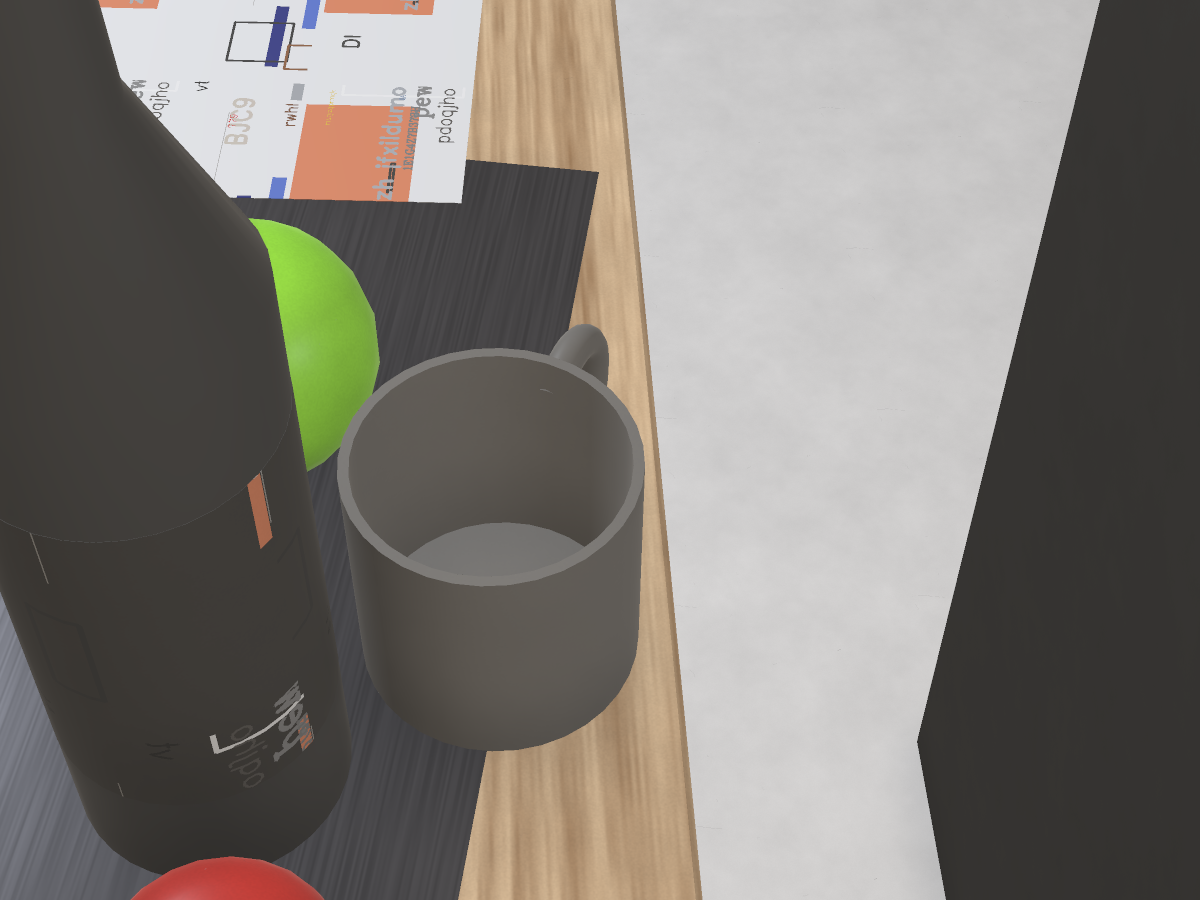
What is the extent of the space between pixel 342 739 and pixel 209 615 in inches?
4.08

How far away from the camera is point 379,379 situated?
2.125 feet

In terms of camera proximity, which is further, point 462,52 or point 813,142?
point 813,142

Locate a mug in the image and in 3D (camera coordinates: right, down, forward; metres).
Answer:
(497, 507), at (-0.031, 0.017, 0.600)

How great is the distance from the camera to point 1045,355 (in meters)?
1.115

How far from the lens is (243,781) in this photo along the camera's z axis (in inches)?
19.73

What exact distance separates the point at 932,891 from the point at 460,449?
970mm

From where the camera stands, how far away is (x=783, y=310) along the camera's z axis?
1818 mm

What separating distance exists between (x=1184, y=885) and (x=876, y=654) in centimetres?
67.0

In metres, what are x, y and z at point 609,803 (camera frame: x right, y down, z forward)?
(0.003, 0.098, 0.549)

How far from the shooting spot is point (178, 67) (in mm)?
747

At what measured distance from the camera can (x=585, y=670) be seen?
0.543 metres

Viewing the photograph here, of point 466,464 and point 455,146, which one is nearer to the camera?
point 466,464

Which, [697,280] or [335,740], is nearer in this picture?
[335,740]

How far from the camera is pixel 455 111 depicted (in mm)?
732

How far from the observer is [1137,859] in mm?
980

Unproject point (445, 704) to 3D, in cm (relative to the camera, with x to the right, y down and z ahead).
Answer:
(-4.2, 7.0, 54.4)

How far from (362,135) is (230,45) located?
0.074 metres
